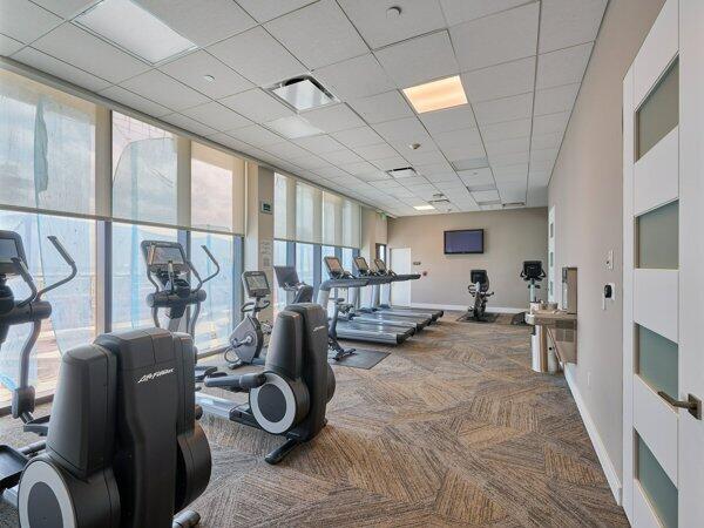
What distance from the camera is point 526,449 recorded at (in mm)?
2547

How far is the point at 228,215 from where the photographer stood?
5.51m

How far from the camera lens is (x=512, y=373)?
14.1 feet

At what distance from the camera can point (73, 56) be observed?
2873mm

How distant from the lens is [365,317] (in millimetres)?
7773

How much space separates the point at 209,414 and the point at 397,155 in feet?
14.1

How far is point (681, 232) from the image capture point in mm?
1124

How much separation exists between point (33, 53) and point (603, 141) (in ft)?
14.6

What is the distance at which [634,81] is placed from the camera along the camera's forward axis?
65.0 inches

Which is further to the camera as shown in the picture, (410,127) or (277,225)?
(277,225)

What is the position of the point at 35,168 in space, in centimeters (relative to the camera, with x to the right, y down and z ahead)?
(-297, -90, 324)

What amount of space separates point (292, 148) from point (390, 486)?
4442 mm

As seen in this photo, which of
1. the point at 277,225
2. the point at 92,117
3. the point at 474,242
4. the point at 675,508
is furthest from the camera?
the point at 474,242

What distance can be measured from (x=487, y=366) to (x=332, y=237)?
16.9 ft

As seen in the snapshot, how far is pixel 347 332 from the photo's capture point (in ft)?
20.1

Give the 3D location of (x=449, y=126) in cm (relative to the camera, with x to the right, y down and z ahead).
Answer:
(121, -171, 427)

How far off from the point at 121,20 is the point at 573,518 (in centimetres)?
429

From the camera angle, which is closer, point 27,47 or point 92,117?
point 27,47

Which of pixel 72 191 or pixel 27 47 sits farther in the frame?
pixel 72 191

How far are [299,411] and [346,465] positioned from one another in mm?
478

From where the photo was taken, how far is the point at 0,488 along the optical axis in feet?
6.11

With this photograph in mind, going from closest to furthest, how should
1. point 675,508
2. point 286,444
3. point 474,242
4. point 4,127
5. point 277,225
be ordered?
point 675,508 → point 286,444 → point 4,127 → point 277,225 → point 474,242

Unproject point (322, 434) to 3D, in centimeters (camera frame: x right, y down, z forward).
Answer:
(-24, 137, 277)
